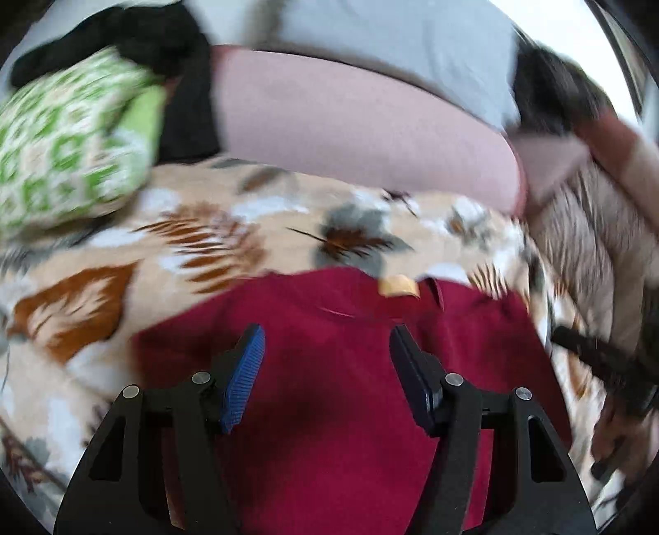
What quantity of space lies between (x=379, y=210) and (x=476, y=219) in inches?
8.83

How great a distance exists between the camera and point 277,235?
28.4 centimetres

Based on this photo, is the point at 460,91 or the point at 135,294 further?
the point at 460,91

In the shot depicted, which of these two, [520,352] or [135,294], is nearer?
[135,294]

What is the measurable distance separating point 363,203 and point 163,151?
11.09 inches

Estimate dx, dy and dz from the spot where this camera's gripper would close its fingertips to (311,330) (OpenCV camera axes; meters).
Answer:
(-0.011, 0.013, 0.065)

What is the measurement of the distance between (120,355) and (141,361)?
0.032 metres

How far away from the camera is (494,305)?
0.275m

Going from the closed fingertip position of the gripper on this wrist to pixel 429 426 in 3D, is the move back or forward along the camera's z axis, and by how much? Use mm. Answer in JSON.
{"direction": "back", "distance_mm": 67}

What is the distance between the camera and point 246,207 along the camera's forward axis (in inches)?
11.90

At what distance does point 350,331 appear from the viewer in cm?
20.0

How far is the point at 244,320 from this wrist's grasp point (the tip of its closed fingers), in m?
0.078

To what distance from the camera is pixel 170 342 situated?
146mm

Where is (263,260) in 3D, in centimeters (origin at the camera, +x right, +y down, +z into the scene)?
(-6.2, -0.9, 24.8)

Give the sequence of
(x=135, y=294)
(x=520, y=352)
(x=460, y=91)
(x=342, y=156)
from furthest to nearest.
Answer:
(x=460, y=91) > (x=342, y=156) > (x=520, y=352) > (x=135, y=294)

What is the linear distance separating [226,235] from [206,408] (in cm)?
22.8

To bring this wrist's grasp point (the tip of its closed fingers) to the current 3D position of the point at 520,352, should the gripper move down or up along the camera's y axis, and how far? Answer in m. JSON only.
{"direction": "down", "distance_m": 0.065}

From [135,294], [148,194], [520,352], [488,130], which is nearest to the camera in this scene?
[135,294]

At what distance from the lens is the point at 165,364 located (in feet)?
0.442

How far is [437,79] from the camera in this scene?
0.360 metres

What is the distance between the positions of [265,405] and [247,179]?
0.260 m

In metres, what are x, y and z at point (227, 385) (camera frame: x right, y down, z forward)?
(-0.033, 0.039, 0.073)

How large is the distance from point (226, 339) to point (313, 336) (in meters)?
0.066

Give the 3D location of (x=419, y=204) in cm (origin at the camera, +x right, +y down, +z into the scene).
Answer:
(14.3, -10.0, 36.2)

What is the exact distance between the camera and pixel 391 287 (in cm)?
25.8

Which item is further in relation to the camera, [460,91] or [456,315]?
[460,91]

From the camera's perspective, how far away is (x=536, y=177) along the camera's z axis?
0.485m
